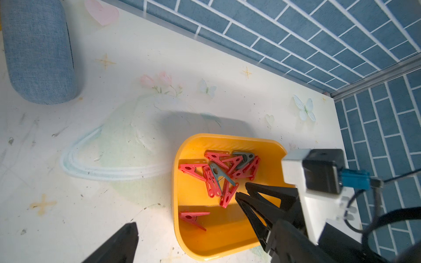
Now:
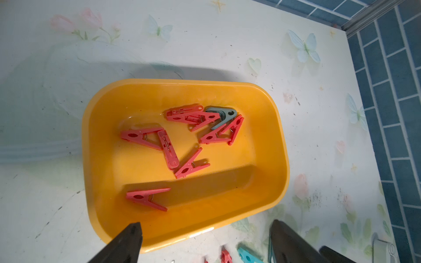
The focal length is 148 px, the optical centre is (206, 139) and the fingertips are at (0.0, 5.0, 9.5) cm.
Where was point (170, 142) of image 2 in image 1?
[213, 176]
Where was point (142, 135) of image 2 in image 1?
[194, 168]
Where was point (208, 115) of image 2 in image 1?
[236, 157]
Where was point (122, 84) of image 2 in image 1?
[197, 136]
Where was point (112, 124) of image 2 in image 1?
[178, 159]
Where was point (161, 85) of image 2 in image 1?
[216, 138]
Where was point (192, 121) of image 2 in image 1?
[224, 159]
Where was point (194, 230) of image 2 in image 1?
[225, 250]
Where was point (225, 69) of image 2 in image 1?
[249, 122]
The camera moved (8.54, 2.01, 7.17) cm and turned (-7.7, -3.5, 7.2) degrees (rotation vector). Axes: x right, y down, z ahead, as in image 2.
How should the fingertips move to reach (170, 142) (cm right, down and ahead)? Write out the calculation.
In image 1: (213, 176)
Lens distortion: small
Corrected for the turn = (213, 176) rotated by (7.7, 3.5, -7.2) degrees = (225, 154)
Disparity in x = 225 - 170 = 55 px
Pixels from centre = 225 - 206 = 19 px
Depth = (focal length * move right - pixels from centre * move ahead) / disparity = (148 * 8.54 - 19 * 7.17) / 55 = (1263.92 - 136.23) / 55 = 1127.69 / 55 = 20.5 cm
Right of the camera = (x - centre x) * depth / focal length = (170 - 206) * 20.5 / 148 = -5.0 cm
Down from the camera = (y - centre y) * depth / focal length = (142 - 139) * 20.5 / 148 = 0.4 cm
Offset = (right, down, depth) - fingertips = (-5.0, 0.4, 20.5) - (0.0, 5.0, 9.5) = (-5.0, -4.6, 11.0) cm
Is that point where the fingertips would close? no
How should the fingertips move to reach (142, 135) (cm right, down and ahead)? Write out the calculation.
In image 1: (194, 168)
Lens distortion: small
Corrected for the turn = (194, 168) rotated by (7.7, 3.5, -7.2) degrees = (206, 148)
Disparity in x = 206 - 142 = 64 px
Pixels from centre = 206 - 206 = 0 px
Depth = (focal length * move right - pixels from centre * move ahead) / disparity = (148 * 8.54 - 0 * 7.17) / 64 = (1263.92 - 0) / 64 = 1263.92 / 64 = 19.7 cm
Right of the camera = (x - centre x) * depth / focal length = (142 - 206) * 19.7 / 148 = -8.5 cm
Down from the camera = (y - centre y) * depth / focal length = (135 - 139) * 19.7 / 148 = -0.5 cm
Offset = (right, down, depth) - fingertips = (-8.5, -0.5, 19.7) - (0.0, 5.0, 9.5) = (-8.5, -5.5, 10.2) cm
Is that point where the fingertips would close? no
